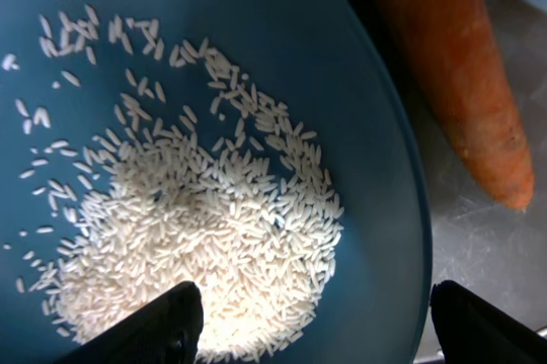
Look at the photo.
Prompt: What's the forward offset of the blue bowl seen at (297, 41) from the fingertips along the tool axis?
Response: 3.8 centimeters

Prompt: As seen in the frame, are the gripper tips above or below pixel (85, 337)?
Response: above

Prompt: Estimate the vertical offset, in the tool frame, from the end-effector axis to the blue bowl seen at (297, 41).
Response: 6.7 centimeters up

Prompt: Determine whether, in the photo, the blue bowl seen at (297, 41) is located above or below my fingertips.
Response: above

